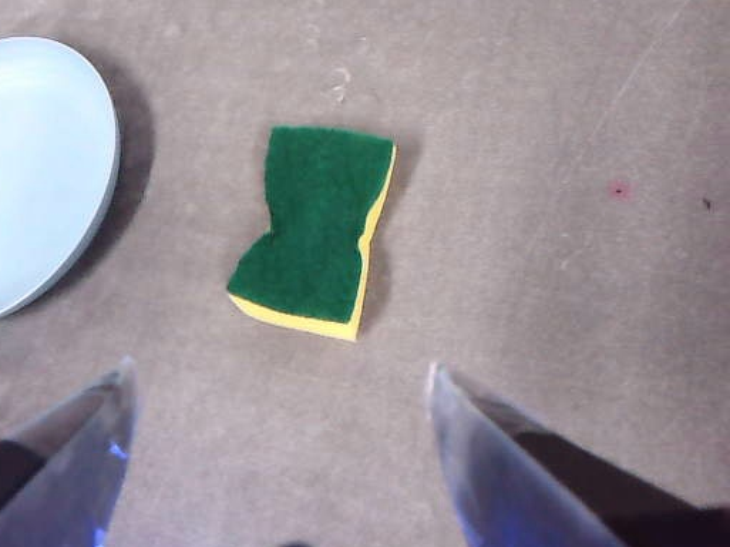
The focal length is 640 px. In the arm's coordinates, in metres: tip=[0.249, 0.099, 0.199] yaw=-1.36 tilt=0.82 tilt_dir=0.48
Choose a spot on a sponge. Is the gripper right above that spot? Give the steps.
Sponge: at (298, 279)
Where the gripper would land: (392, 469)
Error right in the picture ≈ -0.036 m
Error up in the picture ≈ 0.084 m
Picture right, in the arm's axes = (cos(yaw), sin(yaw)) = (cos(-1.36), sin(-1.36)) = (0.209, -0.978)
Picture up, in the arm's axes = (-sin(yaw), cos(yaw)) = (0.978, 0.209)
Move = error right × picture right + error up × picture up = -0.036 × (0.209, -0.978) + 0.084 × (0.978, 0.209) = (0.075, 0.053) m
Goal = tip + move = (0.249, 0.099) + (0.075, 0.053) = (0.324, 0.152) m
Distance to move = √(0.075² + 0.053²) = 0.092 m
Lined up (within 0.02 m)? 0.092 ≥ 0.02, so no
